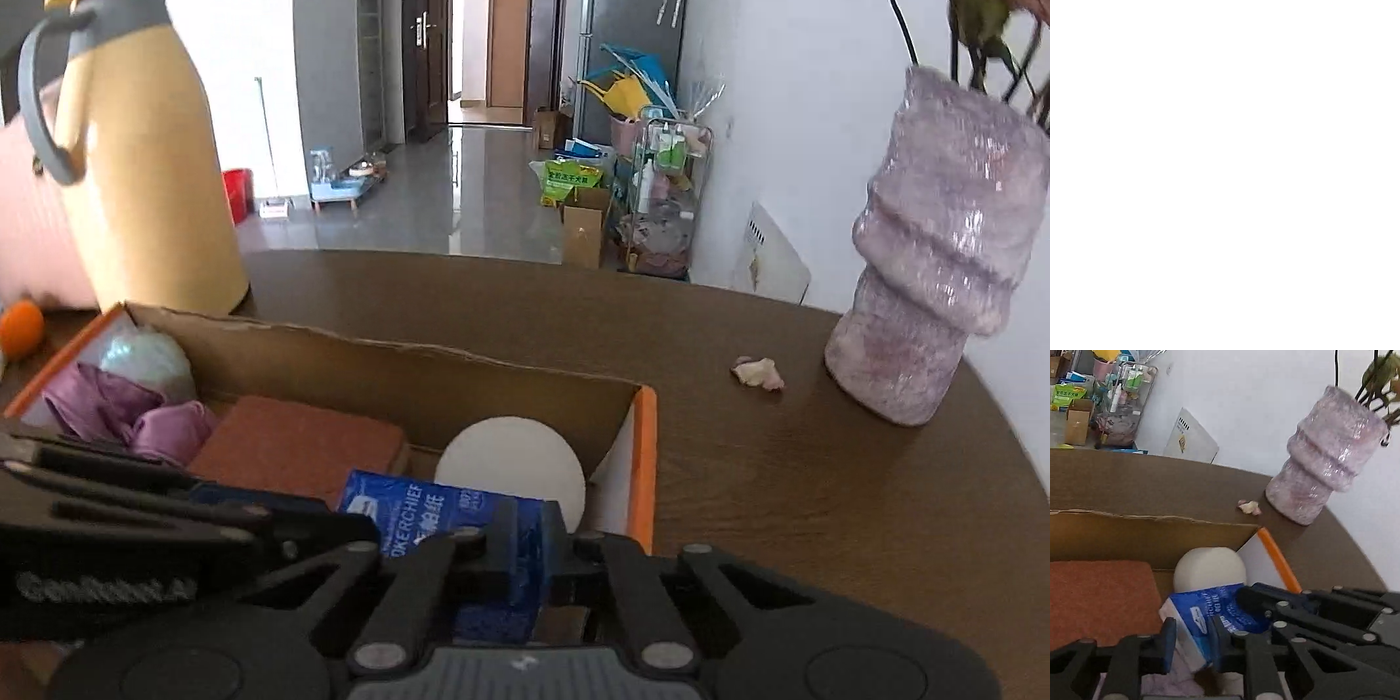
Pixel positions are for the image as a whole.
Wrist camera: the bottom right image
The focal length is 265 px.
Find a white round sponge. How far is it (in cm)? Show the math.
Location: (1211, 570)
Endpoints: (1174, 572), (1243, 562)
Apparent span = √((1243 - 1174)² + (572 - 562)²) = 70 px
Real span ≈ 5.9 cm
Depth = focal length · real span / apparent span = 265 · 5.9 / 70 = 22.3 cm
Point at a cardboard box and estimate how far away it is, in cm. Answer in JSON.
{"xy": [1110, 527], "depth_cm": 18.8}
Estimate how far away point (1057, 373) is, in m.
2.443
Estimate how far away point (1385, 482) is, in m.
0.449
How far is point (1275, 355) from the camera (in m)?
0.674
